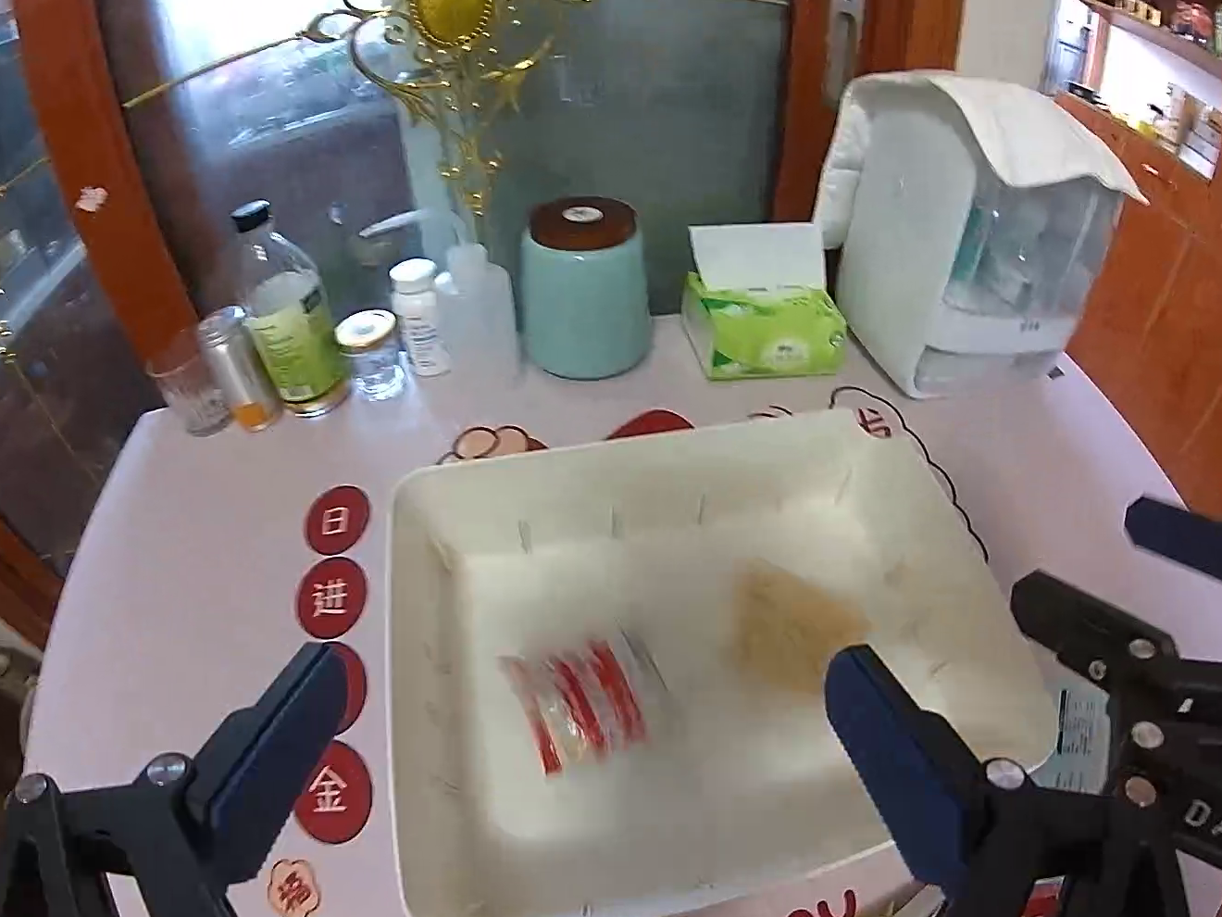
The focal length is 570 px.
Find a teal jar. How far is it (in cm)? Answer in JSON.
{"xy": [584, 288], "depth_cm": 42.3}
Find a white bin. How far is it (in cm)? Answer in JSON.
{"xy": [983, 585], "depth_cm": 25.3}
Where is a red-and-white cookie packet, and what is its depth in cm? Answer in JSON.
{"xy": [584, 698], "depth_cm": 31.2}
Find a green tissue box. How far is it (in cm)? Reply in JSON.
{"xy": [759, 314], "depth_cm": 44.7}
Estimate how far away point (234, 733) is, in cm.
7.2
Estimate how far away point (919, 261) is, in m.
0.378
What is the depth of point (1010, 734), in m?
0.222
